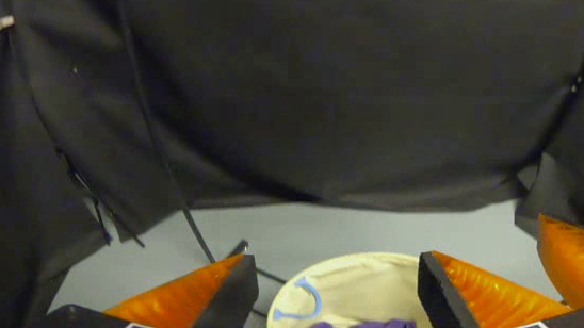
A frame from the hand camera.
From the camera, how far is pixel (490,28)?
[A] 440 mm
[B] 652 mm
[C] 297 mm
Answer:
[B] 652 mm
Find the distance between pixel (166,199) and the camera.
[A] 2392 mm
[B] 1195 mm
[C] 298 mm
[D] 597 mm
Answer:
[B] 1195 mm
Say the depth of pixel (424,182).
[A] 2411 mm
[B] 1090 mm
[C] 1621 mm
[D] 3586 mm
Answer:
[B] 1090 mm
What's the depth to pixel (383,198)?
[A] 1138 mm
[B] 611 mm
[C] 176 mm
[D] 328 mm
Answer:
[A] 1138 mm
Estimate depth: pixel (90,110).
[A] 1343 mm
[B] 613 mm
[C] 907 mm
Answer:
[C] 907 mm
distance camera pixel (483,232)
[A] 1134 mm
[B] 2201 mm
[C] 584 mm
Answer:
[A] 1134 mm
